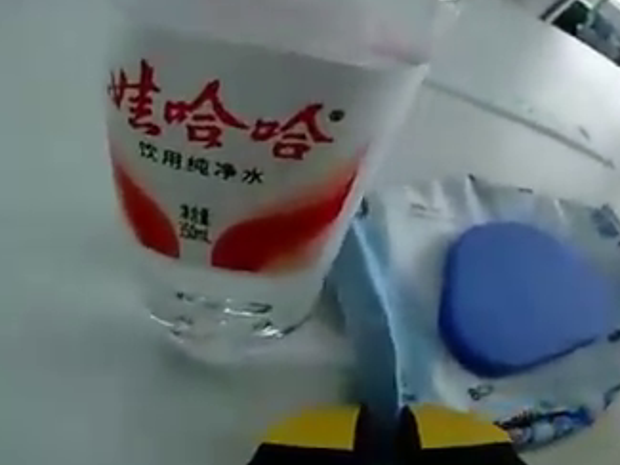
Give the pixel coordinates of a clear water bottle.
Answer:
(262, 75)

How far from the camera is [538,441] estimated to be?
0.428ft

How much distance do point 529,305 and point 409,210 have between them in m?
0.074

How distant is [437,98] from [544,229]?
0.432ft

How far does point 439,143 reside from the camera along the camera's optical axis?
0.243m

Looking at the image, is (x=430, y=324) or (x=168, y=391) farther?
(x=430, y=324)

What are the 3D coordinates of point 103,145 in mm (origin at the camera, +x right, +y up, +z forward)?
(-115, 44, 198)

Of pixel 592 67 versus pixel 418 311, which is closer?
pixel 418 311

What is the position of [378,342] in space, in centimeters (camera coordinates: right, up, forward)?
(2.3, -3.8, 13.6)

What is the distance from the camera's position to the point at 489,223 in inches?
7.37

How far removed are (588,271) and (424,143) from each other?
126 millimetres

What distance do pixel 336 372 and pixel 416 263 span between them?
0.061 meters

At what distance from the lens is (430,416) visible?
3.78 inches

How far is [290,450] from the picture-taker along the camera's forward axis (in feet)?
0.283

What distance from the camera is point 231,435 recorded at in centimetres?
12.9

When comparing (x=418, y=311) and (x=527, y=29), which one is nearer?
(x=418, y=311)

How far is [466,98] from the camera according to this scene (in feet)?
0.941

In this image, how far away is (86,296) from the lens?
0.149m
